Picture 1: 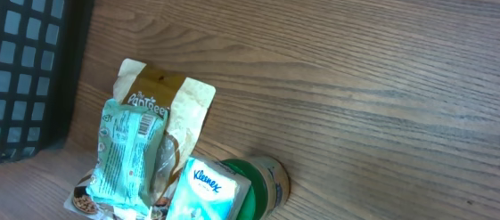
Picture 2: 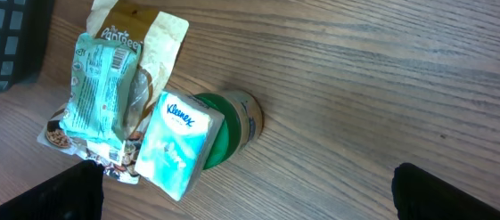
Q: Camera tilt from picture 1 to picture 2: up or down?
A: down
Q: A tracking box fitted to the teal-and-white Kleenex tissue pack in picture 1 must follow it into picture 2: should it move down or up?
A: up
